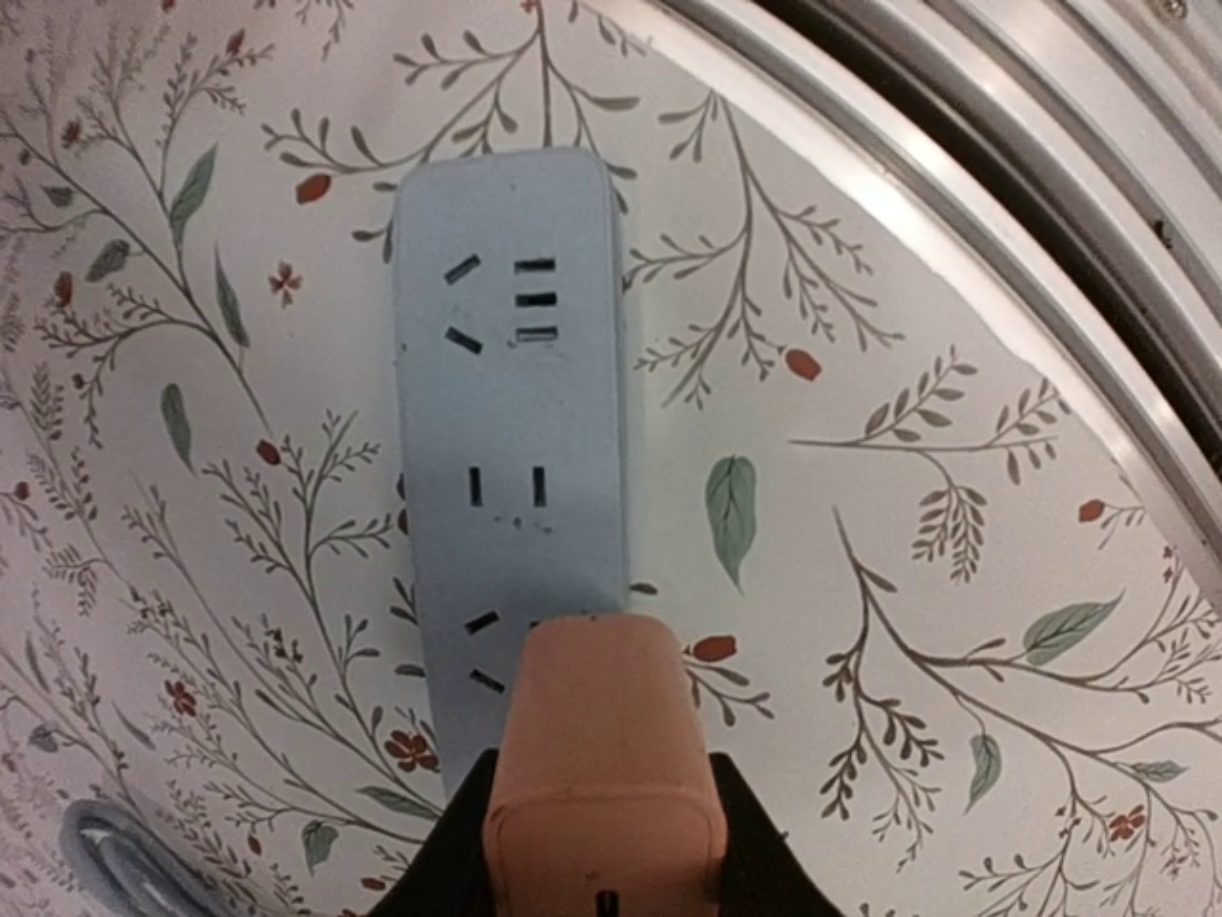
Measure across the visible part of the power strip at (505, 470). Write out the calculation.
True span ≈ 4.3 cm
Opposite edges: (406, 473), (622, 467)
Span in pixels = sqrt((622 - 406)^2 + (473 - 467)^2) = 216 px
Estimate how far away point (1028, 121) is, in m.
0.123
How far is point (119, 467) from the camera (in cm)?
16.7
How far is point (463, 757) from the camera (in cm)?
13.5
